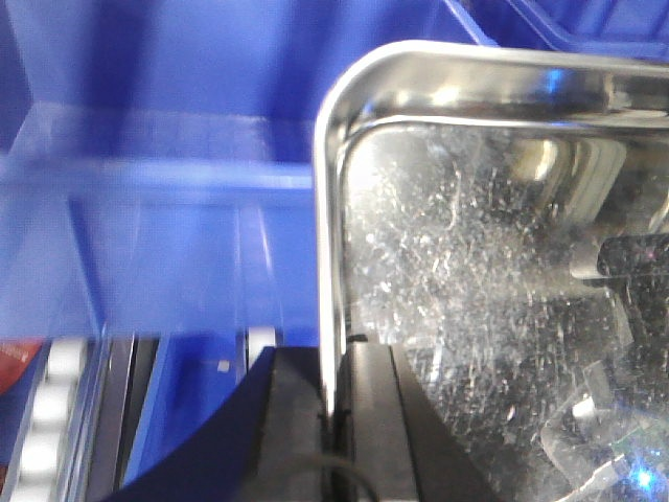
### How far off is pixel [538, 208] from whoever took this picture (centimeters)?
It's roughly 17.6 centimeters from the lens.

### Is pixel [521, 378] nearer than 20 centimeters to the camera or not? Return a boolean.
true

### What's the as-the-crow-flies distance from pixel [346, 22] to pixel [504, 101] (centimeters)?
Around 43.5 centimeters.

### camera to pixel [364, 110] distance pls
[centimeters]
Estimated at 16.6 centimeters.

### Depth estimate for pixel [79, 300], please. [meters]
Approximately 0.346 meters.

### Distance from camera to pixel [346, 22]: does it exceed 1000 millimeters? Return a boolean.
false

